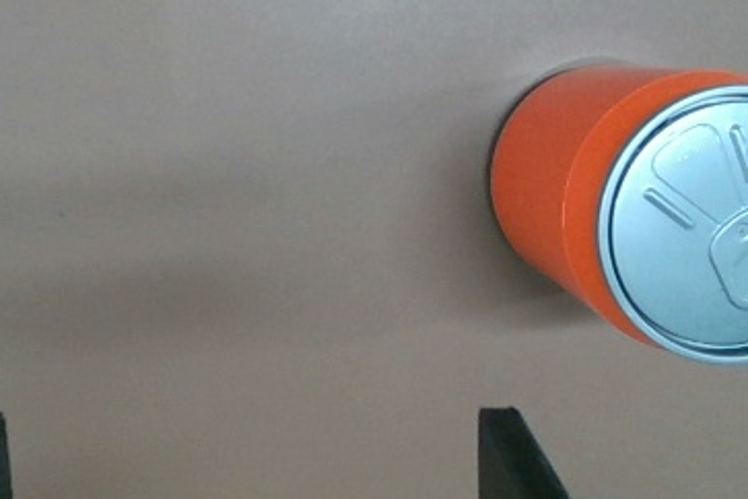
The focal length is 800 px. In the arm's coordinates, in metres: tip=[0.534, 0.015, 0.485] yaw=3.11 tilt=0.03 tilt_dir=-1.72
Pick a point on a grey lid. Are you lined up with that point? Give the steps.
Grey lid: at (738, 198)
Where the gripper would land: (276, 154)
Offset right in the picture ≈ 0.275 m
Offset up in the picture ≈ -0.007 m
Picture right, in the arm's axes = (cos(yaw), sin(yaw)) = (cos(3.11), sin(3.11)) = (-1.000, 0.032)
Picture up, in the arm's axes = (-sin(yaw), cos(yaw)) = (-0.032, -1.000)
Move = offset right × picture right + offset up × picture up = 0.275 × (-1.000, 0.032) + (-0.007) × (-0.032, -1.000) = (-0.275, 0.016) m
New position = tip + move = (0.534, 0.015) + (-0.275, 0.016) = (0.259, 0.031) m
Distance to move = √((-0.275)² + 0.016²) = 0.275 m
Lined up (within 0.02 m)? 0.275 ≥ 0.02, so no
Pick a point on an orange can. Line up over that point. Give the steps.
Orange can: at (697, 201)
Where the gripper would land: (276, 154)
Offset right in the picture ≈ 0.250 m
Offset up in the picture ≈ -0.008 m
Picture right, in the arm's axes = (cos(yaw), sin(yaw)) = (cos(3.11), sin(3.11)) = (-1.000, 0.032)
Picture up, in the arm's axes = (-sin(yaw), cos(yaw)) = (-0.032, -1.000)
Move = offset right × picture right + offset up × picture up = 0.250 × (-1.000, 0.032) + (-0.008) × (-0.032, -1.000) = (-0.250, 0.016) m
New position = tip + move = (0.534, 0.015) + (-0.250, 0.016) = (0.284, 0.031) m
Distance to move = √((-0.250)² + 0.016²) = 0.251 m
Lined up before moving (within 0.02 m)? 0.251 ≥ 0.02, so no
